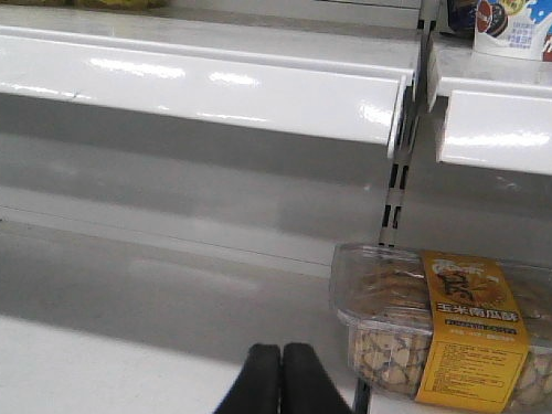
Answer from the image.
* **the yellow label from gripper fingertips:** 34.9 centimetres
